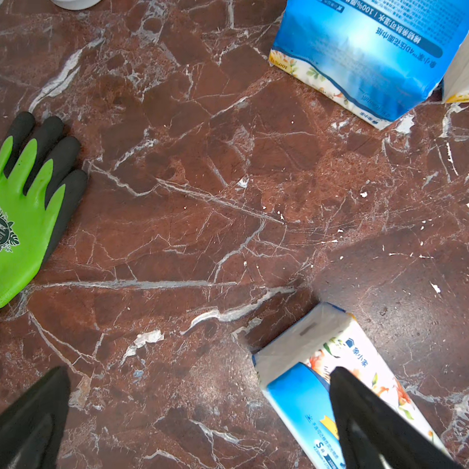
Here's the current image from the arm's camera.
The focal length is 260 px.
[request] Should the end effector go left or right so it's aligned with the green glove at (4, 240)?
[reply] left
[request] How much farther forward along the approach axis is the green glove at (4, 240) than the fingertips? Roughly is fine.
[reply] 18 centimeters
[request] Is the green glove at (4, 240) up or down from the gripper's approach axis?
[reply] down
